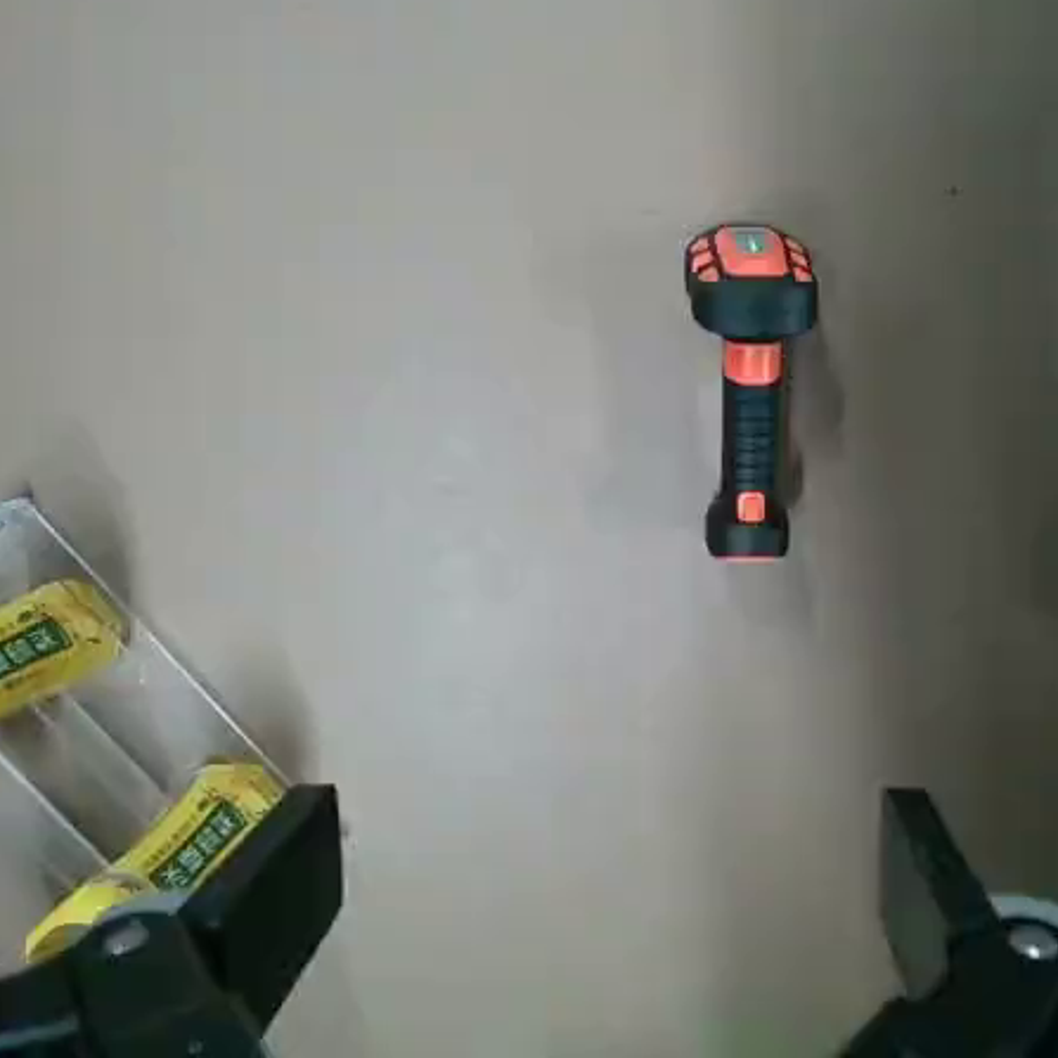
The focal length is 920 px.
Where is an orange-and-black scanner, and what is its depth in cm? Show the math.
Position in the image: (751, 287)
Edges: (747, 225), (769, 558)
Size in pixels = sqrt((769 - 747)**2 + (558 - 225)**2) = 334 px
True size ~ 18.6 cm
Distance from the camera = focal length * true size / size in pixels = 920 * 18.6 / 334 = 51.2 cm
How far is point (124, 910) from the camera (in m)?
0.11
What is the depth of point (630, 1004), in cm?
64.0
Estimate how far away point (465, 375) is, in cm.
57.3
